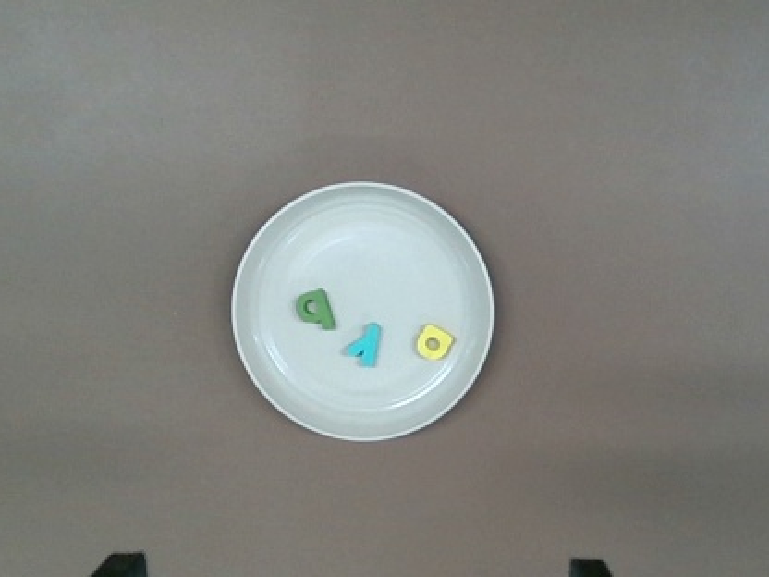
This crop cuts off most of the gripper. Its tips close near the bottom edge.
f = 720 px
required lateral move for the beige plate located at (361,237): left
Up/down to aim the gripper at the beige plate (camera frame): up
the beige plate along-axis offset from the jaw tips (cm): 40.3
